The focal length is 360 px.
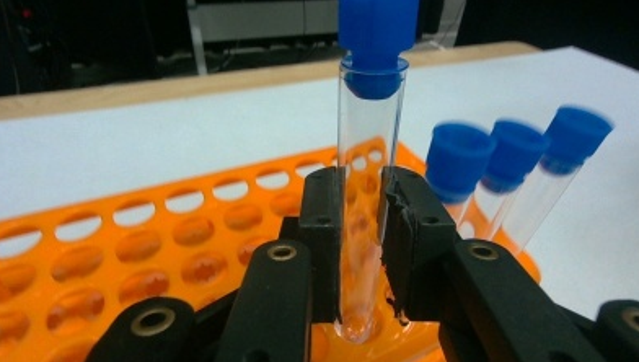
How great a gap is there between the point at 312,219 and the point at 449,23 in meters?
2.922

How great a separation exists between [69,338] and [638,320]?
0.154m

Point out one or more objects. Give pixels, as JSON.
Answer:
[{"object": "clear blue-capped tube", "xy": [369, 154]}]

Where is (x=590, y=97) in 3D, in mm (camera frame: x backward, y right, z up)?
(-420, 329, 102)

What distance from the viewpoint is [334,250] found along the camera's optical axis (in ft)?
0.262

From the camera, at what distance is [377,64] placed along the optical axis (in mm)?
61

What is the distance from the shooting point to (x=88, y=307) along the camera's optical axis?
0.133 metres

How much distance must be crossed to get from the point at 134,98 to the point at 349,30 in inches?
15.39

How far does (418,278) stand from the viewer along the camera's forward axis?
0.075 meters

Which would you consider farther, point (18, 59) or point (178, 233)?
point (18, 59)

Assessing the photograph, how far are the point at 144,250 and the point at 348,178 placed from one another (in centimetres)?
11.7

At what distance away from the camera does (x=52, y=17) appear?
160.0 centimetres

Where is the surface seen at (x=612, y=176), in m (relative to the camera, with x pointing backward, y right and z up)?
(-0.292, 0.249, 0.003)

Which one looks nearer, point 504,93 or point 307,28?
point 504,93

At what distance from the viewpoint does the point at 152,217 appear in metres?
0.164

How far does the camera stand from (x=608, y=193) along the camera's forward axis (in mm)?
275

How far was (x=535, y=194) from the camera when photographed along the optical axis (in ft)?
0.408

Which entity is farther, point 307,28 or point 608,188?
point 307,28
